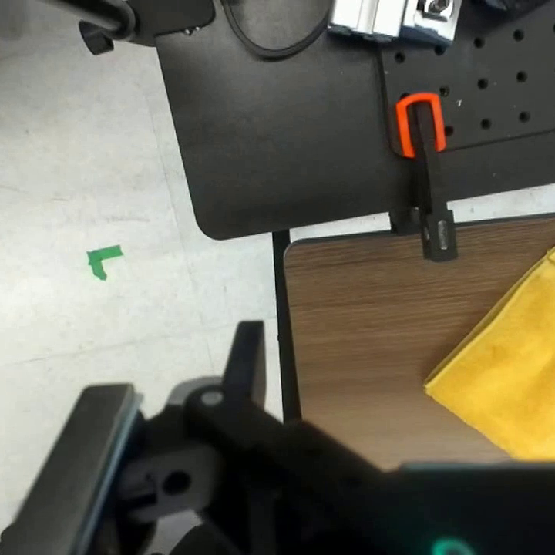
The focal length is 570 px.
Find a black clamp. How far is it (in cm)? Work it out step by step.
Location: (426, 220)
Edge pixels: (408, 95), (426, 259)
Span in pixels = √((426 - 408)² + (259 - 95)²) = 165 px
Physical span ≈ 10.5 cm
Distance = focal length × physical span / span in pixels = 570 × 10.5 / 165 = 36.3 cm
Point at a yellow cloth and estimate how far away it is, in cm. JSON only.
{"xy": [498, 382], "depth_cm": 50.9}
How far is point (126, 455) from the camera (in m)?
0.097
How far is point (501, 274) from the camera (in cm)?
49.4
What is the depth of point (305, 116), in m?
0.386
